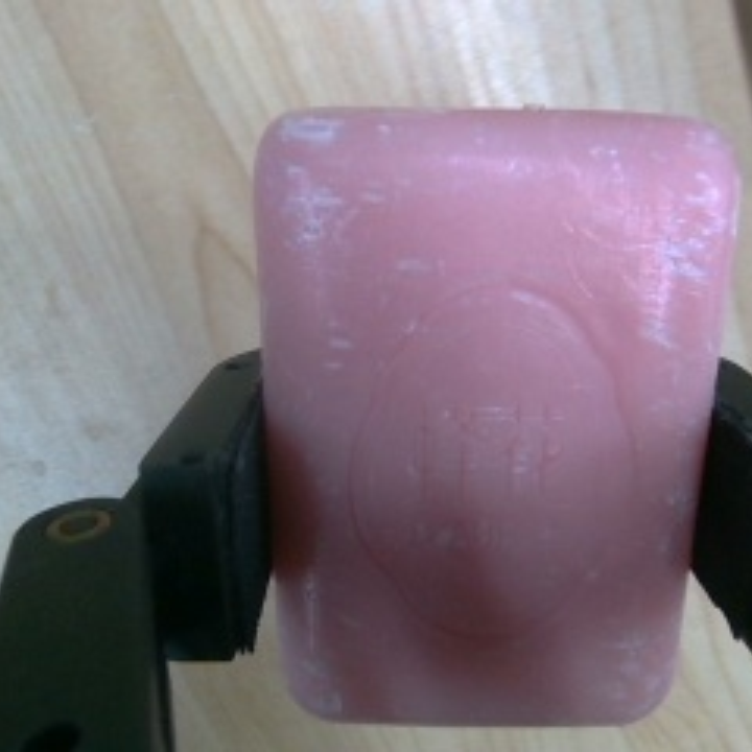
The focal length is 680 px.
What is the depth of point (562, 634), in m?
0.073
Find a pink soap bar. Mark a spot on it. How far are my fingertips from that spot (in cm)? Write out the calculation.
Where the fingertips would meet: at (485, 415), depth ≈ 11.2 cm
Pink soap bar: at (493, 245), depth ≈ 6.3 cm
Forward = object depth − fingertip depth = 6.3 − 11.2 = -4.9 cm
Right of the fingertips ≈ -0.3 cm
Down from the fingertips ≈ -1.8 cm
Straight-line distance = √(forward² + right² + down²) = √((-4.9)² + (-0.3)² + (-1.8)²) = 5.2 cm
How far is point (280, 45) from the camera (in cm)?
12.4
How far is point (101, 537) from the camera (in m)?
0.063
